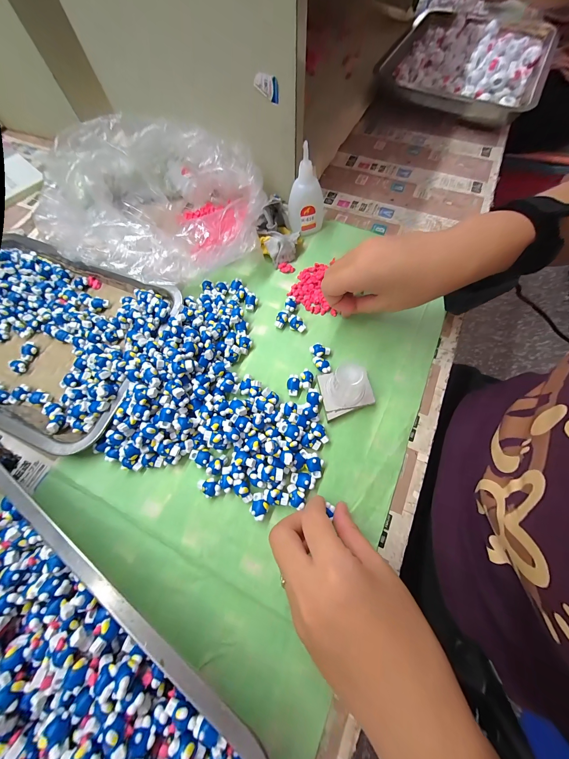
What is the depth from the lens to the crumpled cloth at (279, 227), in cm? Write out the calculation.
Edges: (270, 198), (291, 263)
True size across the line of sight ≈ 8.8 cm
Size in the image = sqrt((291 - 270)^2 + (263 - 198)^2) = 68 px
Focal length ≈ 260 px
Distance = focal length * true size / size in the image = 260 * 8.8 / 68 = 33.6 cm
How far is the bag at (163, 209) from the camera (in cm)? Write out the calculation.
Edges: (38, 202), (265, 201)
True size across the line of sight ≈ 27.9 cm
Size in the image = sqrt((265 - 38)^2 + (202 - 201)^2) = 227 px
Distance = focal length * true size / size in the image = 260 * 27.9 / 227 = 32.0 cm
